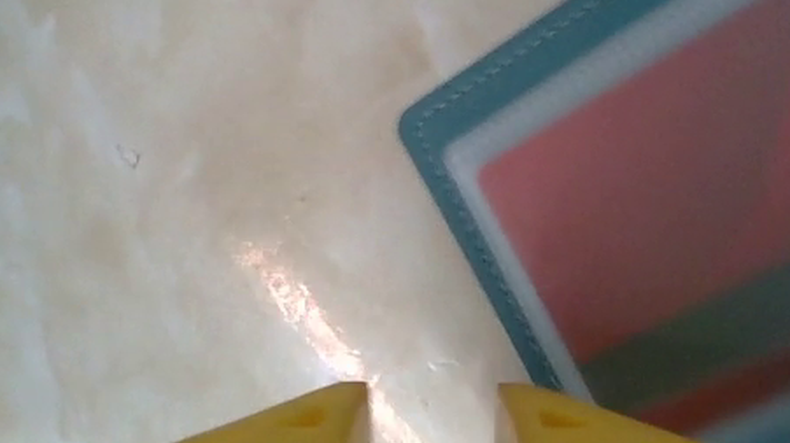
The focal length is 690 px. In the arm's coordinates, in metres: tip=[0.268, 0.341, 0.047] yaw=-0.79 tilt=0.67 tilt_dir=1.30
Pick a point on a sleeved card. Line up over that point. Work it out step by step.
Sleeved card: pixel (747, 168)
Spot straight below the gripper: (504, 372)
Error right in the picture ≈ 0.042 m
Error up in the picture ≈ 0.036 m
Picture right, in the arm's axes = (cos(yaw), sin(yaw)) = (cos(-0.79), sin(-0.79)) = (0.704, -0.710)
Picture up, in the arm's axes = (-sin(yaw), cos(yaw)) = (0.710, 0.704)
Move = error right × picture right + error up × picture up = 0.042 × (0.704, -0.710) + 0.036 × (0.710, 0.704) = (0.055, -0.004) m
New position = tip + move = (0.268, 0.341) + (0.055, -0.004) = (0.323, 0.337) m
Distance to move = √(0.055² + (-0.004)²) = 0.055 m
Lined up to begin with (within 0.02 m)? 0.055 ≥ 0.02, so no
